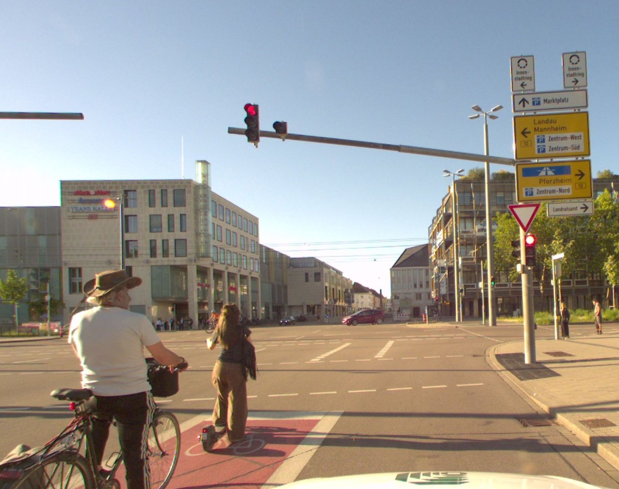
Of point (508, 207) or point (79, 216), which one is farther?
point (79, 216)

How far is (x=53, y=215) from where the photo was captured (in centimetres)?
7289

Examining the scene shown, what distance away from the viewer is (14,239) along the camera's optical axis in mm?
73280

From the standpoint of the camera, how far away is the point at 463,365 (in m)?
10.4

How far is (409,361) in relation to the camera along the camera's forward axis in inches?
461

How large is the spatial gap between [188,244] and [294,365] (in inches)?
2323

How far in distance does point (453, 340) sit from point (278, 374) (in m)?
10.2

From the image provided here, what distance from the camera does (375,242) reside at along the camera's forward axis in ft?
113

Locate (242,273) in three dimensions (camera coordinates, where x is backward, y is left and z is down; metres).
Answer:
(-85.24, 11.18, 5.52)

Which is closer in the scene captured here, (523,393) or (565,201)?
(523,393)

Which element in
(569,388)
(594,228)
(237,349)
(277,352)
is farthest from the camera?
(594,228)

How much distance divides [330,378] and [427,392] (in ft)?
8.97

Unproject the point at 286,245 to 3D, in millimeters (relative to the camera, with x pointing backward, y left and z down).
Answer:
(-35959, 1524, 170)

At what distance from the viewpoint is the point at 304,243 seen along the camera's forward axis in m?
35.2

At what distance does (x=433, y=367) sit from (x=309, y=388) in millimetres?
3540

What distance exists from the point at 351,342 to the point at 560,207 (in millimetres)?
11593

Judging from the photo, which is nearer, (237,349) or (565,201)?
(237,349)

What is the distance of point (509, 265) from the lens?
5383cm

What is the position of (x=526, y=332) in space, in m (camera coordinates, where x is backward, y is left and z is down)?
(-20.98, -11.37, 4.45)

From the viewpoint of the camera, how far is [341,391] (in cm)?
784

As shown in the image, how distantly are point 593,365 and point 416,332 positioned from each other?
1623 cm

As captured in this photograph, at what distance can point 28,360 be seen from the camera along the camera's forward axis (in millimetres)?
18137

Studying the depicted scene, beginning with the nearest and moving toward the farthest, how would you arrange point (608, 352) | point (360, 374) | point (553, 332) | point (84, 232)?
point (360, 374)
point (608, 352)
point (553, 332)
point (84, 232)
